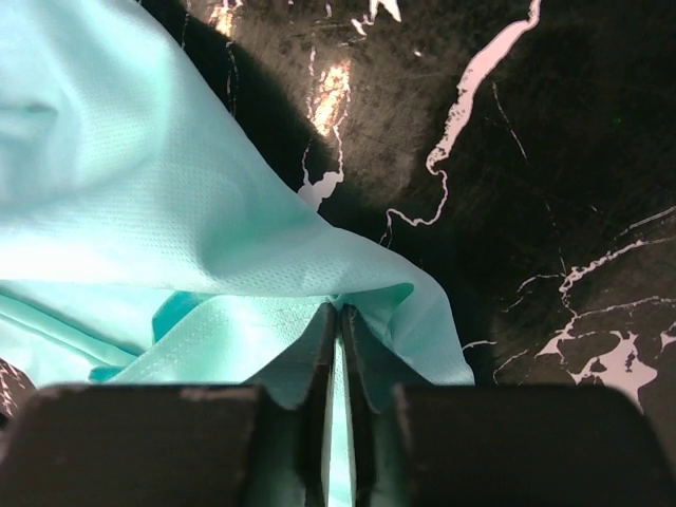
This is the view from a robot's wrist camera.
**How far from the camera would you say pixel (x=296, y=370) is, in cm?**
8.7 cm

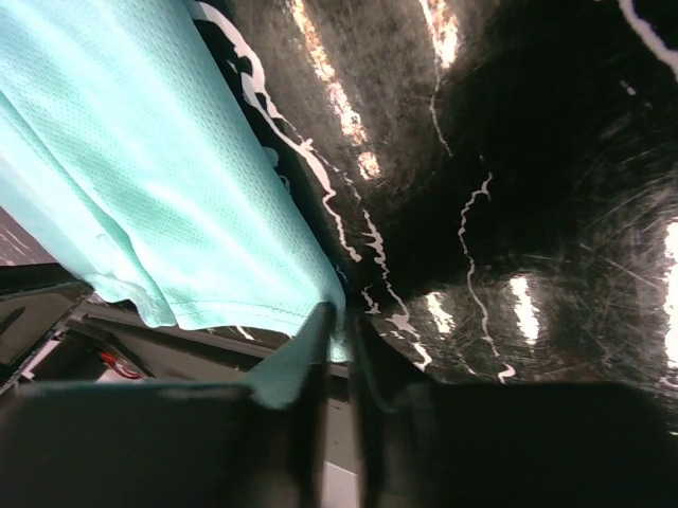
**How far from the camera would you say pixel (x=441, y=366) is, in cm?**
14.7 cm

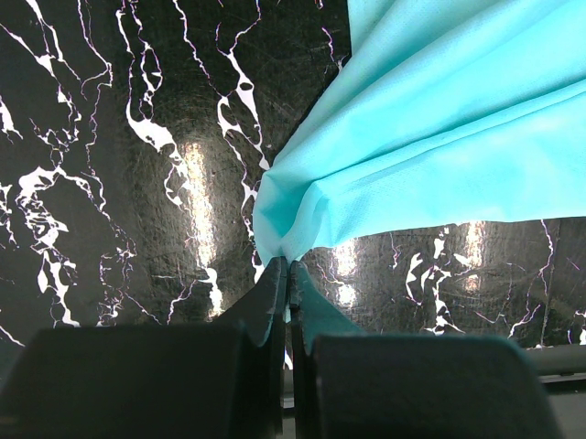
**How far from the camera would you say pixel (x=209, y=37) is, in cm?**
20.6 cm

